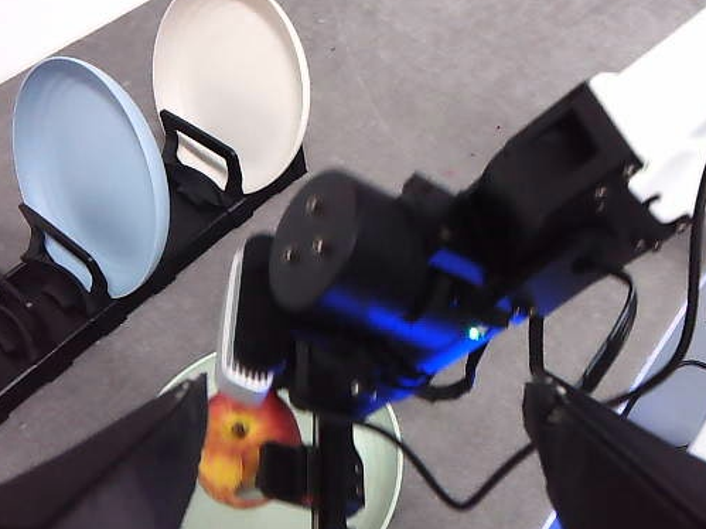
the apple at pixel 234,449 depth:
0.308 m
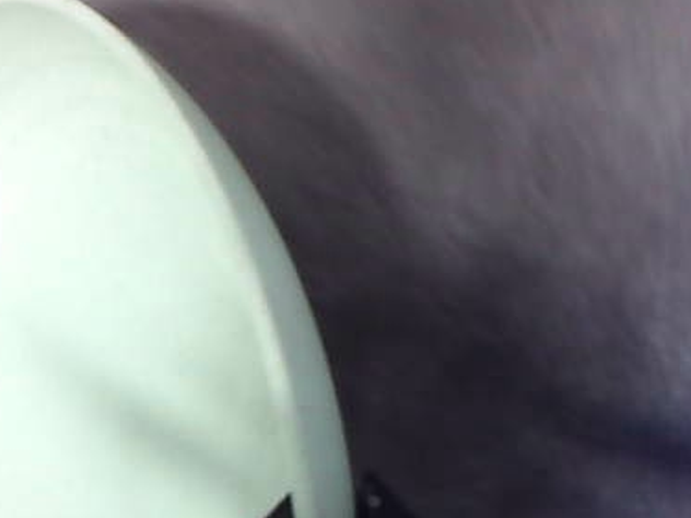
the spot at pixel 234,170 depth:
0.122 m
